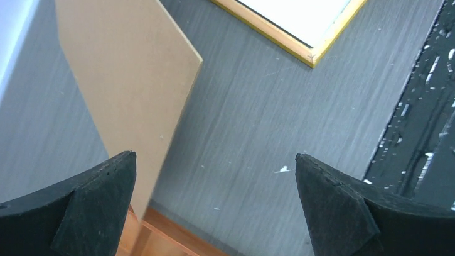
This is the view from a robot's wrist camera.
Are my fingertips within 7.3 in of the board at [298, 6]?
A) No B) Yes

A

